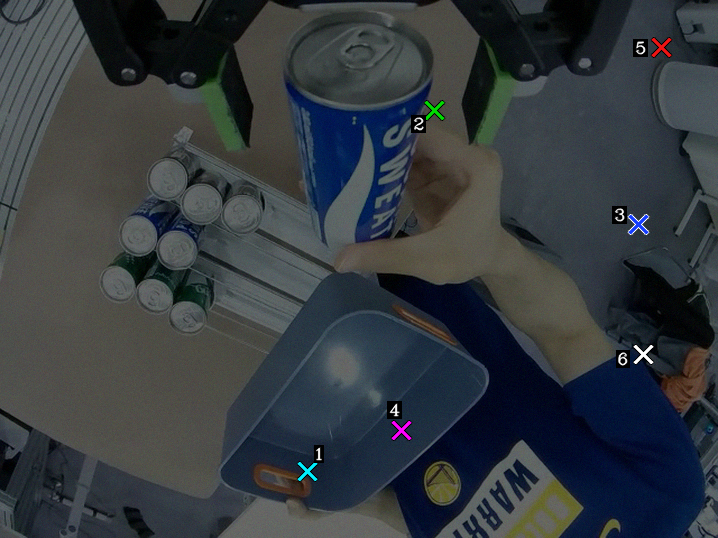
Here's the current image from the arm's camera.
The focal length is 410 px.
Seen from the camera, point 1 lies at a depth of 477 millimeters.
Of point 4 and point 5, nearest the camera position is point 4.
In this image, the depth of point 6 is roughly 1787 millimeters.
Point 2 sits 610 millimeters from the camera.
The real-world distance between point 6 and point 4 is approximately 2037 millimeters.
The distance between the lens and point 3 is 1923 millimeters.
